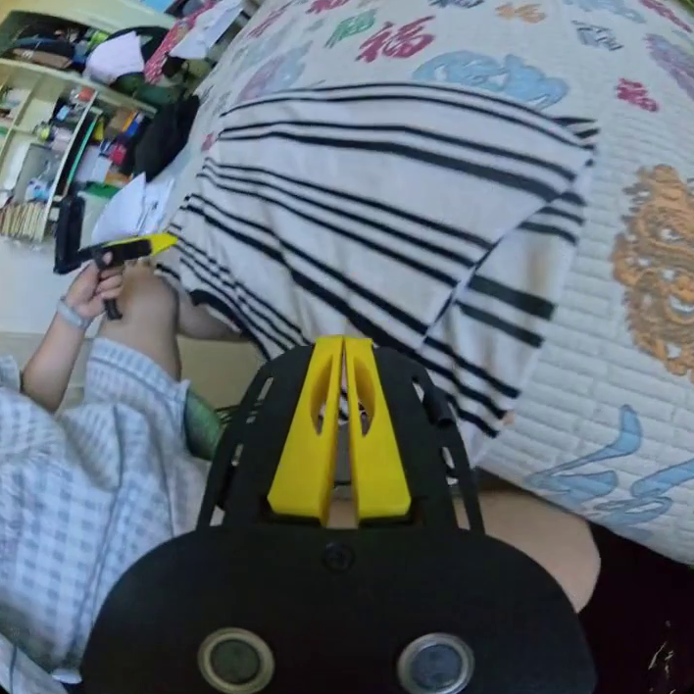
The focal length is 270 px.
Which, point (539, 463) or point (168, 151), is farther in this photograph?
point (168, 151)

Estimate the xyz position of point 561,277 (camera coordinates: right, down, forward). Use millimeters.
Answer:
(140, -45, 144)

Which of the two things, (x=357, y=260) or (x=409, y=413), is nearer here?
(x=409, y=413)

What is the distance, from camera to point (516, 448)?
0.536ft

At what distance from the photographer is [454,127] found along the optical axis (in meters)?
0.18

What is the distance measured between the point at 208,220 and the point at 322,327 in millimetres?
284

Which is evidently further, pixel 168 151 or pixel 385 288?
pixel 168 151

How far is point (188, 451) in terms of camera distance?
349mm

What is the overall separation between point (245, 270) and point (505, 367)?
0.28 metres

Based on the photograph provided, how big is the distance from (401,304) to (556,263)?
11.5 cm

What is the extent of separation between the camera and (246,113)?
0.35 m

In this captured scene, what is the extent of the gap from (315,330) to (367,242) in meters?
0.09

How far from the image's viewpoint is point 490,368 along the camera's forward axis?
0.550 feet

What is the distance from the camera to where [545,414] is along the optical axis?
14.8cm

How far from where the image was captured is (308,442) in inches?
2.90

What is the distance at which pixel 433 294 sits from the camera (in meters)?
0.19

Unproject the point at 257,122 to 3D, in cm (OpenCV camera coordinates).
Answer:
(-13.6, -34.5, 32.5)

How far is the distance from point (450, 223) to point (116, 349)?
49.6 centimetres

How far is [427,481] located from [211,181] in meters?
0.50

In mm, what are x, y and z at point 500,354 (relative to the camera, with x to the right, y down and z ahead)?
(101, 5, 164)

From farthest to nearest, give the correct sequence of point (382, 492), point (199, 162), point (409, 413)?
1. point (199, 162)
2. point (409, 413)
3. point (382, 492)

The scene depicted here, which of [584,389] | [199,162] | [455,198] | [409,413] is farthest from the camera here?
[199,162]

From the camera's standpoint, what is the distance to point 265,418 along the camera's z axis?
0.261 ft
